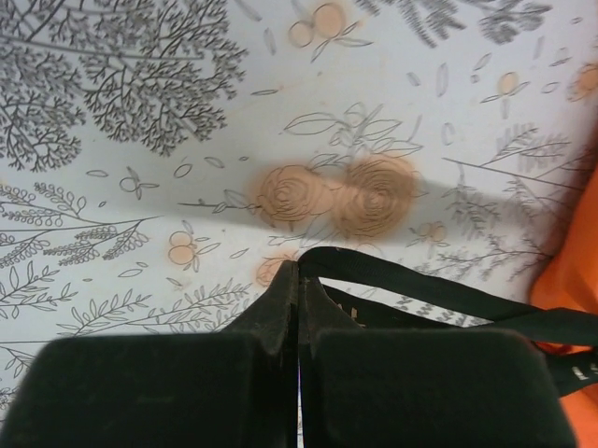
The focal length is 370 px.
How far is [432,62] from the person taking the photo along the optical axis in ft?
0.482

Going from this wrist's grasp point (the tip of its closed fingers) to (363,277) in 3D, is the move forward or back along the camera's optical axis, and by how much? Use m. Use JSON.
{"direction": "forward", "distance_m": 0.030}

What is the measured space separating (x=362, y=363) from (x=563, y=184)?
22.8cm

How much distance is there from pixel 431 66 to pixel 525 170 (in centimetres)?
8.6

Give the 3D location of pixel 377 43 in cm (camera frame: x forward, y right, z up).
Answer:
(13.7, 3.1, 6.8)

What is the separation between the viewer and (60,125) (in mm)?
120

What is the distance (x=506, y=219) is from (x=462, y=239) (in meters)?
0.029

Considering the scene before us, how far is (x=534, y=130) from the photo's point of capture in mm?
179

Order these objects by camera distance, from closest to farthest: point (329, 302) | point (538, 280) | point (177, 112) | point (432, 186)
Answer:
point (329, 302) < point (177, 112) < point (432, 186) < point (538, 280)

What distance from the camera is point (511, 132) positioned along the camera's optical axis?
176mm

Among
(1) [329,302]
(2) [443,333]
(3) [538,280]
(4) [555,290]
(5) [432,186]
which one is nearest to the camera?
(2) [443,333]

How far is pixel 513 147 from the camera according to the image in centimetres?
18.1

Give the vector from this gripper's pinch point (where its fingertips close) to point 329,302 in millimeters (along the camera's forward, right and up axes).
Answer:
(-49, 8, -3)

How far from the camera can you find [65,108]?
118 mm

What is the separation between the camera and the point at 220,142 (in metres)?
0.137

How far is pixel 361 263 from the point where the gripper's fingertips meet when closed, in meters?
0.042

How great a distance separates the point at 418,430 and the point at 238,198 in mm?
129

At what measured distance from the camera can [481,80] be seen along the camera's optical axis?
0.158m

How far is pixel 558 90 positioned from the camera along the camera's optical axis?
172mm

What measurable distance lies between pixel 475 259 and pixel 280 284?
0.476 ft

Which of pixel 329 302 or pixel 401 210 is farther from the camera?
pixel 401 210

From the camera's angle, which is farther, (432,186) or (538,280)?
(538,280)

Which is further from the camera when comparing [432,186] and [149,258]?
[432,186]

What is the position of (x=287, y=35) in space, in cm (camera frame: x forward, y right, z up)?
(12.7, -0.3, 6.6)

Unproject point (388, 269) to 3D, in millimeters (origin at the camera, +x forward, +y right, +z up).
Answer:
(188, 48, -23)

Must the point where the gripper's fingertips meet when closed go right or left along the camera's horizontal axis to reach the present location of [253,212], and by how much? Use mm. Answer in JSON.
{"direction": "left", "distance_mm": 19}

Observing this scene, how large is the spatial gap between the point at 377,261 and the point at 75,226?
0.134m
